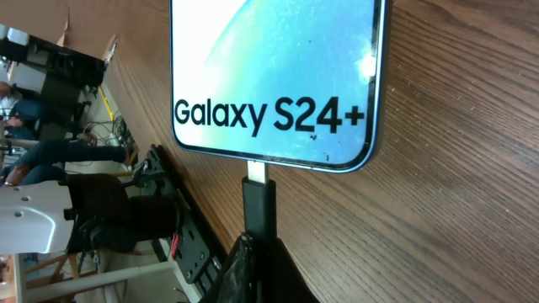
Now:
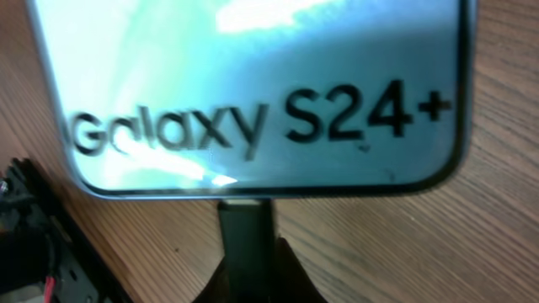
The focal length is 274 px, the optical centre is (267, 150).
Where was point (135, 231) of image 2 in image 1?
[237, 206]
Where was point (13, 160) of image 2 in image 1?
[152, 145]
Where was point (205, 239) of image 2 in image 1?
[296, 217]
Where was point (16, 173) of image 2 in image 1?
[153, 155]
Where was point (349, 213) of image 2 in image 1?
[436, 202]
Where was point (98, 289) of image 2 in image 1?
[209, 248]
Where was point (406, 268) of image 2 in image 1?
[497, 261]
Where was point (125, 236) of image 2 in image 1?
[229, 209]
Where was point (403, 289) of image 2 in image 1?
[493, 281]
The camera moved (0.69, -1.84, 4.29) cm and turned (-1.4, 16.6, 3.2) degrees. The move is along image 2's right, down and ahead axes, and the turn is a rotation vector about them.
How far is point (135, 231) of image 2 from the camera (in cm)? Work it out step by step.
In image 1: (237, 206)
Lens distortion: small
Without the rotation = (237, 206) rotated by (1.4, -16.6, -3.2) degrees = (155, 207)
Shift in y = 207 − 231 = -24 px
Pixels from centre = 207 − 150 = 57 px
Depth = (focal length × move down − pixels from centre × move ahead) / shift = (274 × (-1.84) − 57 × 4.29) / (-24) = (-504.16 − 244.53) / (-24) = -748.69 / (-24) = 31.2 cm
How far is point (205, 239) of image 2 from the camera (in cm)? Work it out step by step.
In image 1: (296, 217)
Lens distortion: small
Without the rotation = (296, 217) rotated by (1.4, -16.6, -3.2) degrees = (220, 211)
Shift in y = 211 − 239 = -28 px
Pixels from centre = 211 − 150 = 61 px
Depth = (focal length × move down − pixels from centre × move ahead) / shift = (274 × (-1.84) − 61 × 4.29) / (-28) = (-504.16 − 261.69) / (-28) = -765.85 / (-28) = 27.4 cm
